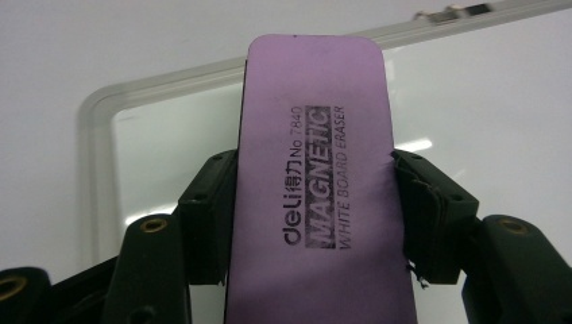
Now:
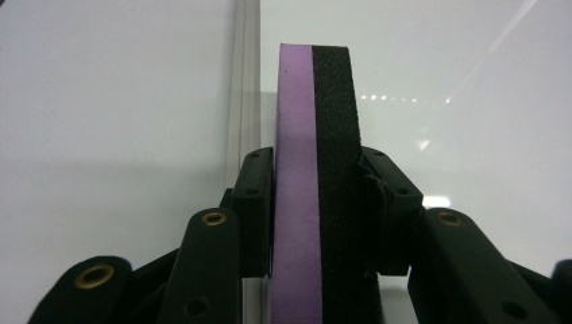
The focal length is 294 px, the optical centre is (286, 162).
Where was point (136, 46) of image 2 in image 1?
out of view
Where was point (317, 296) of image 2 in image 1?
moved
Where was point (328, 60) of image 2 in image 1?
moved
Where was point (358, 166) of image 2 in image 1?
on the gripper
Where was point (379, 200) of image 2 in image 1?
on the gripper
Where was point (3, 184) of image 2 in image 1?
out of view
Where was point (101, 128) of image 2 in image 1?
out of view
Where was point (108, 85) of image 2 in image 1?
out of view
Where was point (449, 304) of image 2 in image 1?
on the gripper
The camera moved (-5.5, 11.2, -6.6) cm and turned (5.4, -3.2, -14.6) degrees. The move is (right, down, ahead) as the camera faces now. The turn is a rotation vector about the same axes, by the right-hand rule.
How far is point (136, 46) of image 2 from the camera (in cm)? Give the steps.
In image 1: out of view, so can't triangulate
Estimated depth: about 19.3 cm
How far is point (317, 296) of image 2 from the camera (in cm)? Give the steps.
In image 1: it moved, so can't triangulate
Estimated depth: about 6.9 cm
